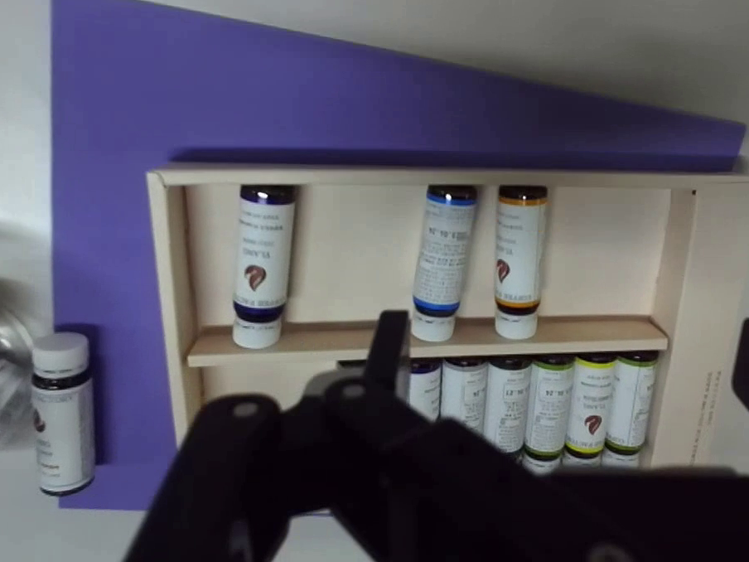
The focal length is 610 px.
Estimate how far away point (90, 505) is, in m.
0.324
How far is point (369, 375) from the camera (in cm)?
12.4
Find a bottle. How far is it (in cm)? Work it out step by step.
Pixel: (63, 419)
Opposite edges: (60, 333), (66, 494)
Apparent size = √((66 − 60)² + (494 − 333)²) = 161 px
True size ≈ 8.0 cm
Depth = focal length × true size ÷ apparent size = 610 × 8.0 ÷ 161 = 30.3 cm
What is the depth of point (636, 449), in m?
0.350
